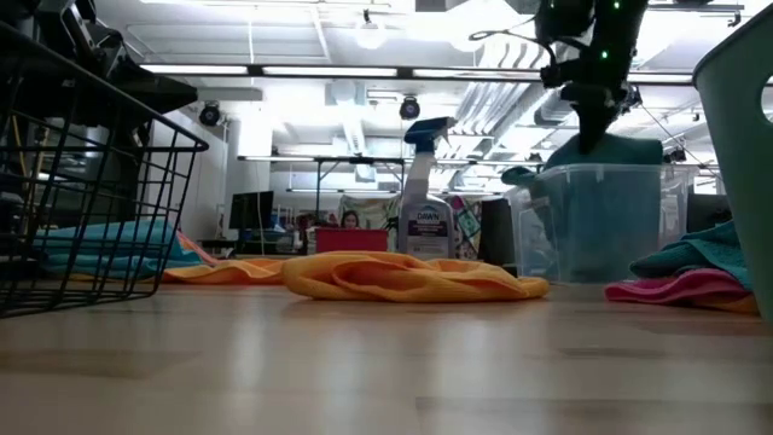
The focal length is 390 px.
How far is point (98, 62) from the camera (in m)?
0.36
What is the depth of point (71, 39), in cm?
31.9
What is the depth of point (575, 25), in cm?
54.1
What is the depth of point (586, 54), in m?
0.54
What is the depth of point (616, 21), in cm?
50.2
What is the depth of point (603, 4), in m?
0.51
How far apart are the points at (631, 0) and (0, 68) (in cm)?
67.9
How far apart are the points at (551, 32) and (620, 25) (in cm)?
9.1
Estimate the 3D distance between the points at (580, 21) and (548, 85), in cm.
8.8
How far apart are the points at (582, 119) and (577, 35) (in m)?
0.12
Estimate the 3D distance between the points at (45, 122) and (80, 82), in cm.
6.0
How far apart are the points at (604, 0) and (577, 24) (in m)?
0.04
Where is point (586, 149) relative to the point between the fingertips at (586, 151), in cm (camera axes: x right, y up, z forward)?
-0.3, 0.3, -0.6
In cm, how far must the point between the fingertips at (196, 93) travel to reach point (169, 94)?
2.6
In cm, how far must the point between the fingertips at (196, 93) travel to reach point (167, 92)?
2.8
